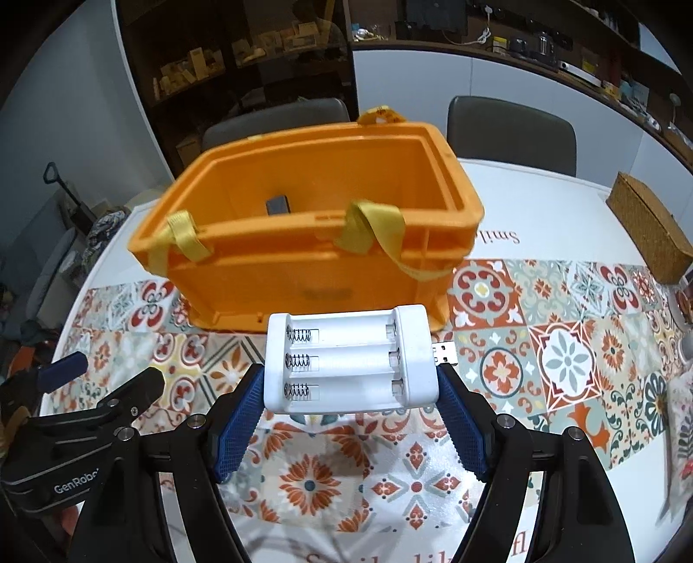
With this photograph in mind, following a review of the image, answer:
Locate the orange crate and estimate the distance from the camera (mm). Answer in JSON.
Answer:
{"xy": [303, 243], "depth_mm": 172}

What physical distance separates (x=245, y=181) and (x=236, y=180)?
1.3cm

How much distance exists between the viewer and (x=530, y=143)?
0.44 meters

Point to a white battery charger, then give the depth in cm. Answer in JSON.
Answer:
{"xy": [349, 362], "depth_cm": 11.5}

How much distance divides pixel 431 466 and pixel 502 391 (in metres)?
0.10

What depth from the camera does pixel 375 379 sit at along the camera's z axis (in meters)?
0.11

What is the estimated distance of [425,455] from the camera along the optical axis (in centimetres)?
19.5

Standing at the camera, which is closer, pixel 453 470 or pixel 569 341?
pixel 453 470

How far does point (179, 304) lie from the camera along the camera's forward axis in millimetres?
320

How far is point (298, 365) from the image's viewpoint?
115 millimetres

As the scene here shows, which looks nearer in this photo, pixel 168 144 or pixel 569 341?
pixel 569 341

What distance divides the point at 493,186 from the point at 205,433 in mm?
524

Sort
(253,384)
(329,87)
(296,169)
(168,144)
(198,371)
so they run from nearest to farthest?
1. (253,384)
2. (198,371)
3. (296,169)
4. (168,144)
5. (329,87)

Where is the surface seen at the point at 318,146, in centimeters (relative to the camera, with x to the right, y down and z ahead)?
(-3.7, -17.5, 27.1)

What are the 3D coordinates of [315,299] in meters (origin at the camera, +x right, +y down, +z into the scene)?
(-0.032, 0.001, 0.243)

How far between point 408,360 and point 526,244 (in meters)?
0.33

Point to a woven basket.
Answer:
(650, 234)

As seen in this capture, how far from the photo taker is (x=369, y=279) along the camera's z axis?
0.20 meters

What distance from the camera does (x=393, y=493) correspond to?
0.18 m

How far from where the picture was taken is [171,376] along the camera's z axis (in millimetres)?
257
